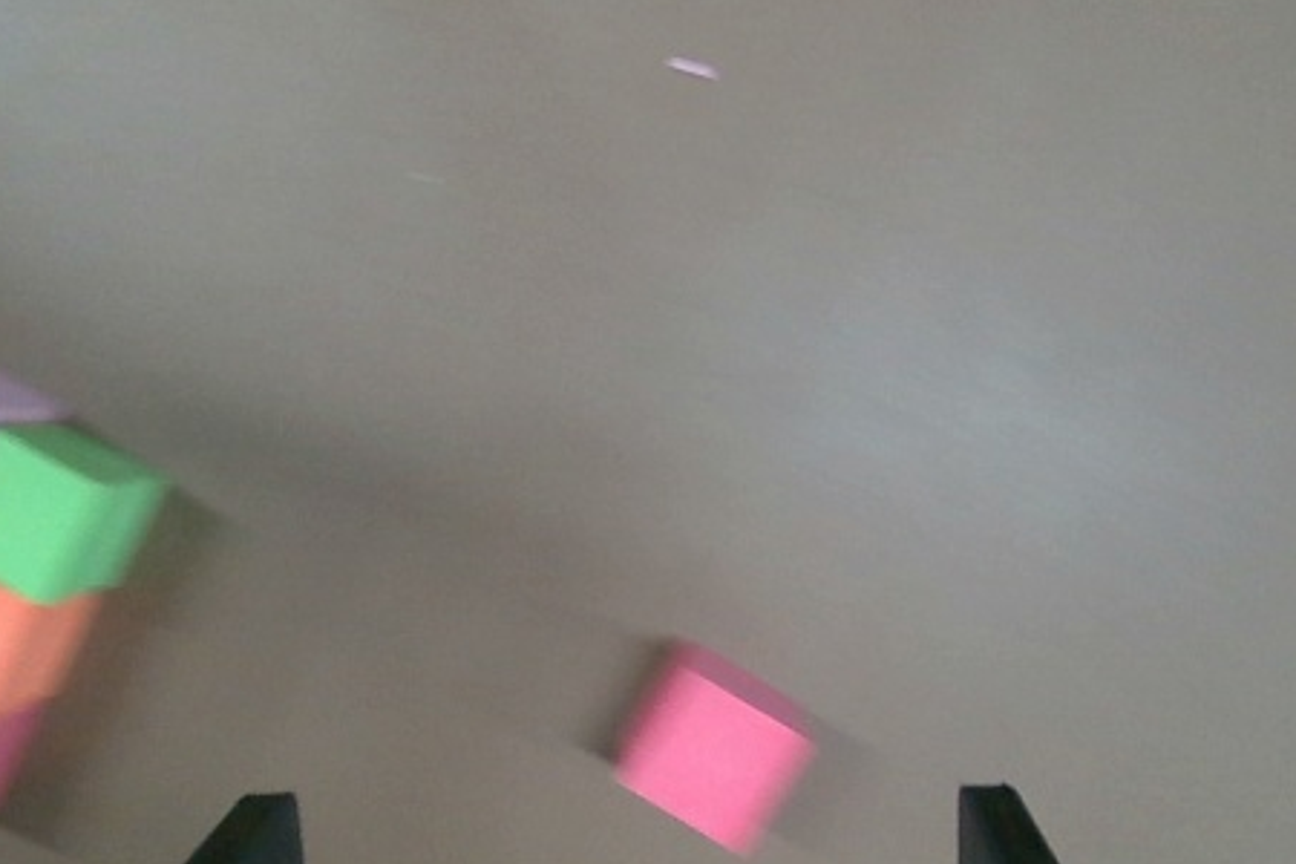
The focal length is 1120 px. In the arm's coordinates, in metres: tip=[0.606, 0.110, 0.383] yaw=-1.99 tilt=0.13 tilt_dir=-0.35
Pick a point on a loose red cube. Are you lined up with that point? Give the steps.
Loose red cube: pixel (715, 747)
Where the gripper would land: (685, 525)
Offset right in the picture ≈ 0.013 m
Offset up in the picture ≈ -0.091 m
Picture right, in the arm's axes = (cos(yaw), sin(yaw)) = (cos(-1.99), sin(-1.99)) = (-0.407, -0.913)
Picture up, in the arm's axes = (-sin(yaw), cos(yaw)) = (0.913, -0.407)
Move = offset right * picture right + offset up * picture up = 0.013 * (-0.407, -0.913) + (-0.091) * (0.913, -0.407) = (-0.088, 0.025) m
Target = tip + move = (0.606, 0.110) + (-0.088, 0.025) = (0.518, 0.135) m
Distance to move = sqrt((-0.088)^2 + 0.025^2) = 0.091 m
Lined up (within 0.02 m)? 0.091 >= 0.02, so no
